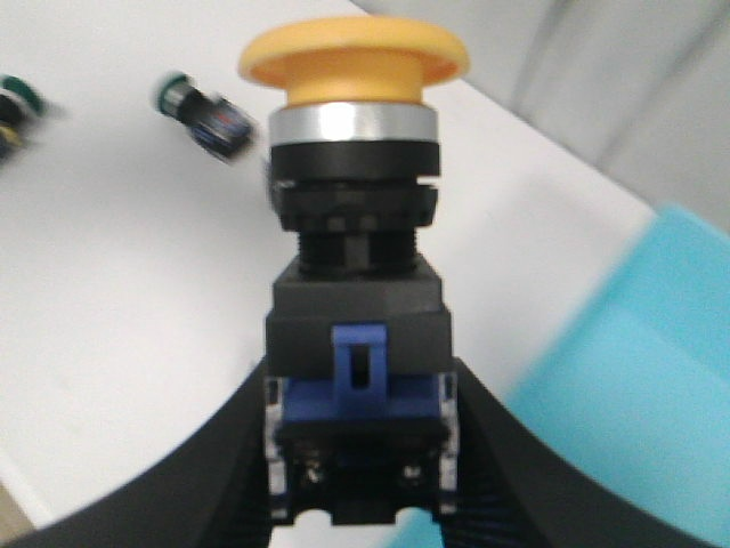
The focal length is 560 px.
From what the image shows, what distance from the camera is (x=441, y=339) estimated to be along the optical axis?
9.0 cm

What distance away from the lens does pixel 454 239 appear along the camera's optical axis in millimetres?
453

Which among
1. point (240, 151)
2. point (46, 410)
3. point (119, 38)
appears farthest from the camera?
point (119, 38)

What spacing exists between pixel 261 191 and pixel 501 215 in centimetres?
20.0

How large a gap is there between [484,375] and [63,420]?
265mm

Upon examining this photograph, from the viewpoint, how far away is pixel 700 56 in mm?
396

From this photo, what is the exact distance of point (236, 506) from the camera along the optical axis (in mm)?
66

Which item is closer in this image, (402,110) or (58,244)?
(402,110)

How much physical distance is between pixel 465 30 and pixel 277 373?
49.5cm

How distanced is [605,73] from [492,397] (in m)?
0.427

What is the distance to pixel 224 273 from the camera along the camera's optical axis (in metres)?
0.398

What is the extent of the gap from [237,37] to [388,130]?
50.2cm

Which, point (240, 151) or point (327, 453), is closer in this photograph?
point (327, 453)

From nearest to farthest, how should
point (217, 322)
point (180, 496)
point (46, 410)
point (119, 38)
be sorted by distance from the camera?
point (180, 496), point (46, 410), point (217, 322), point (119, 38)

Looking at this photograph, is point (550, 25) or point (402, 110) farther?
point (550, 25)

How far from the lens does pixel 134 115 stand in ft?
1.511

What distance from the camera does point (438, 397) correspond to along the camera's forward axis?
0.091 metres

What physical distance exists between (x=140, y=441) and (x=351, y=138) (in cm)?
29.9

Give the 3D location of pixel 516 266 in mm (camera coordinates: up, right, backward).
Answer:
(-5, 124, -449)

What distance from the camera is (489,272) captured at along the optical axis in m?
0.441

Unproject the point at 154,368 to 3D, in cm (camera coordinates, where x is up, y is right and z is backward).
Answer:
(-6.7, -12.9, -35.3)

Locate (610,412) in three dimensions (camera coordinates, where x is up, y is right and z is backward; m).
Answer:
(-0.102, 0.168, -0.381)

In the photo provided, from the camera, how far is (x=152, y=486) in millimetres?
68
